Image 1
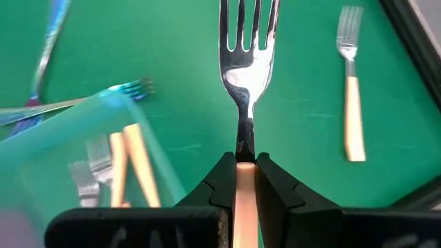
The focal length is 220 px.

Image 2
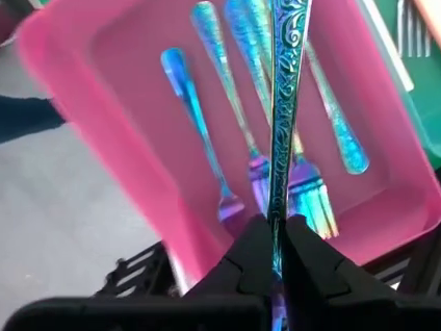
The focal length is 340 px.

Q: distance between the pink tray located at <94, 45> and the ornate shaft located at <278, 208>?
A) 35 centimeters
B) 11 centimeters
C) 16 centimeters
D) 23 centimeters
D
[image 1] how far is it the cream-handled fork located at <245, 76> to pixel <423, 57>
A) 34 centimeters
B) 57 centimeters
A
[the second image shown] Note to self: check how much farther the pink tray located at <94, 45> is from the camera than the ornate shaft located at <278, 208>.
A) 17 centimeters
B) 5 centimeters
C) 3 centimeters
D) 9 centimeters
A
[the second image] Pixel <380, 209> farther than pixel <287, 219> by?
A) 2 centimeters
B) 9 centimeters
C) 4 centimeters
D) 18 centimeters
D
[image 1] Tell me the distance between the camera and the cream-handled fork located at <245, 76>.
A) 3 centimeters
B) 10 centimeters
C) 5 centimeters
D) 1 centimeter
B
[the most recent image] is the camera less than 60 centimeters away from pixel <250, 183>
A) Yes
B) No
A
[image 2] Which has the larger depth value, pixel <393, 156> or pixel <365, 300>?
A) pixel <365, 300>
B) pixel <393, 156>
B
